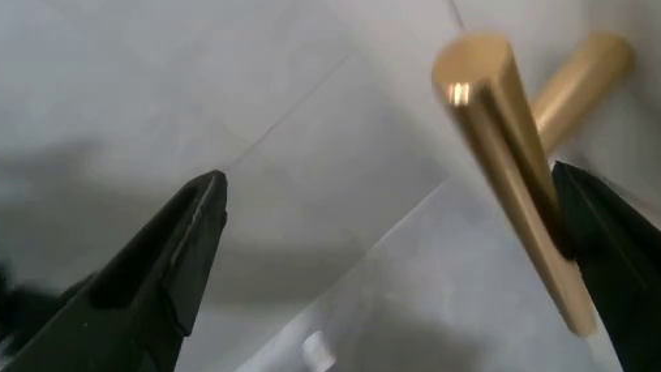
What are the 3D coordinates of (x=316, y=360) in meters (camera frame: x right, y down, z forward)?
(-0.029, 0.359, 0.877)

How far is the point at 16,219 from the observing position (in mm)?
560

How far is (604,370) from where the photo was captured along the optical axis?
1.937 feet

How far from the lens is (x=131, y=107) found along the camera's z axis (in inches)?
20.97

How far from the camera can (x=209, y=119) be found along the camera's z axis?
22.99 inches

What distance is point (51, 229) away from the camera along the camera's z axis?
58.7 centimetres

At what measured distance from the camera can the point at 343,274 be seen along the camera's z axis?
90.7 centimetres

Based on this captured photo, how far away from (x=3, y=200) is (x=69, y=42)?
8.58 inches

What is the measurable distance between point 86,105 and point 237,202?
0.851ft

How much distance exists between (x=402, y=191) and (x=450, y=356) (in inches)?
12.34

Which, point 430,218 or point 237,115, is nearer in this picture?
point 237,115

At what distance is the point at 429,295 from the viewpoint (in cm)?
79.4

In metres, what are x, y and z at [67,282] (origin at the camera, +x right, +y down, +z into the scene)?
(-0.389, 0.143, 0.654)

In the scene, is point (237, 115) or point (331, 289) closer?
point (237, 115)

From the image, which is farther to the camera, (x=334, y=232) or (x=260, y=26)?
(x=334, y=232)

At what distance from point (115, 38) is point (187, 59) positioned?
3.02 inches

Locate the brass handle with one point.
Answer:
(509, 153)

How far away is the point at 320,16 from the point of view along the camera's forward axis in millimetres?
542
